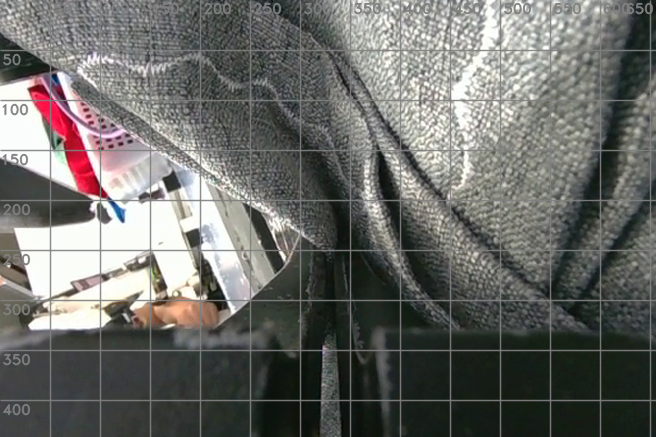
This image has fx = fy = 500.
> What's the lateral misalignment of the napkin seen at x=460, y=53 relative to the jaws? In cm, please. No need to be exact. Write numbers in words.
Two centimetres to the right
